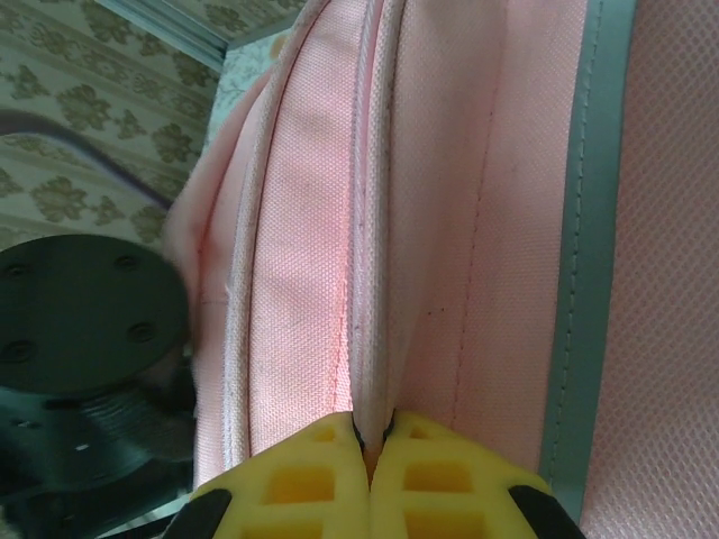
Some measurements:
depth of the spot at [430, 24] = 94 mm
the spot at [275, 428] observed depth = 108 mm
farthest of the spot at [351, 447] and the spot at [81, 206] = The spot at [81, 206]
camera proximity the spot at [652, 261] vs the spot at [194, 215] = The spot at [652, 261]
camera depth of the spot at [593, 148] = 92 mm
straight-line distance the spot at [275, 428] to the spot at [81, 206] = 697 mm
